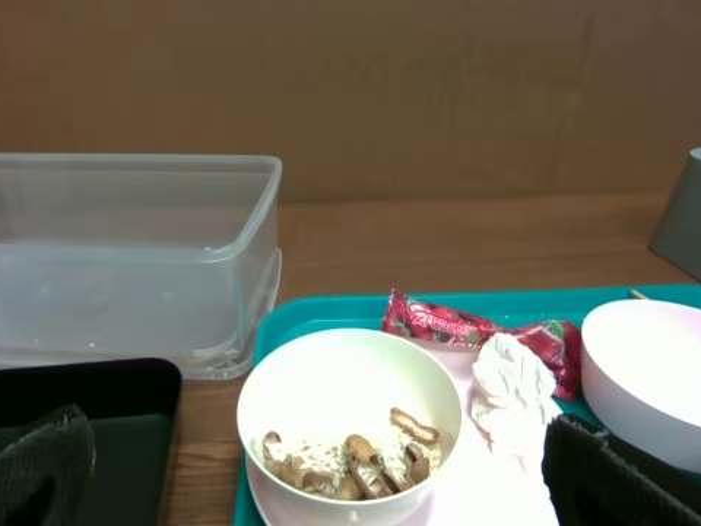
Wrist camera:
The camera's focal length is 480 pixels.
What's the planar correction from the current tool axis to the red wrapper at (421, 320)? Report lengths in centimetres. right 7, then down 10
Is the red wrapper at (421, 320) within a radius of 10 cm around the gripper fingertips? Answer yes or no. No.
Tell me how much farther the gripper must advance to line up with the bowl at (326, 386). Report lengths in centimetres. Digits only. 17
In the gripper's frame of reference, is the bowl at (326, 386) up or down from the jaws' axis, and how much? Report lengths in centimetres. down 13
